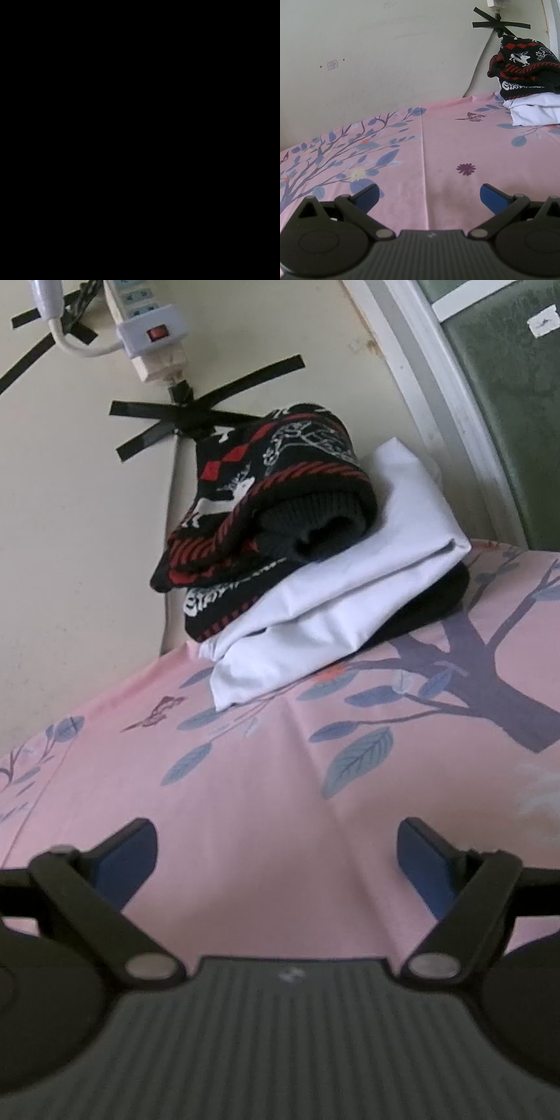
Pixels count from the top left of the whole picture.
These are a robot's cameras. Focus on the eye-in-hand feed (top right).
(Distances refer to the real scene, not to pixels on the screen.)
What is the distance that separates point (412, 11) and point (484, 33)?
0.694 feet

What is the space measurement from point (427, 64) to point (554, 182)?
39.4 cm

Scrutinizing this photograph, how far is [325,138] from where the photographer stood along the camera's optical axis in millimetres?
448

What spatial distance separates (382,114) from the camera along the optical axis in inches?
17.92

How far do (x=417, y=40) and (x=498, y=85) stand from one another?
278mm

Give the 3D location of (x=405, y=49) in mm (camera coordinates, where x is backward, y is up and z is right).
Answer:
(-377, 239, -43)

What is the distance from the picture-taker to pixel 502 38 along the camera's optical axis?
334 millimetres

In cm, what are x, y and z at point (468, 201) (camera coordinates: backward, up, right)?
(-15.8, -6.7, 5.1)

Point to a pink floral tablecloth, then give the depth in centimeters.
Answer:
(445,146), 26.8 centimeters

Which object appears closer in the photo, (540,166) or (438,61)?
(540,166)

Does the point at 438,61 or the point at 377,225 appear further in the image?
the point at 438,61

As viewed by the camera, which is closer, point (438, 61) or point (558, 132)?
point (558, 132)

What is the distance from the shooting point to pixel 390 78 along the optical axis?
0.411m

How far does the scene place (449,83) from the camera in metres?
0.430

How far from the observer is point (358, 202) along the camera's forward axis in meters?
0.095

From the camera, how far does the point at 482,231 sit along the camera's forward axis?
0.057m

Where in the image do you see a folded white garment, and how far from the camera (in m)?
(550, 107), 0.247 m

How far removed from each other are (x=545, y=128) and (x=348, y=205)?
0.334m

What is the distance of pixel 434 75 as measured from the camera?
418 mm

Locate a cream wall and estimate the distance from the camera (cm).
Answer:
(363,53), 36.9 cm
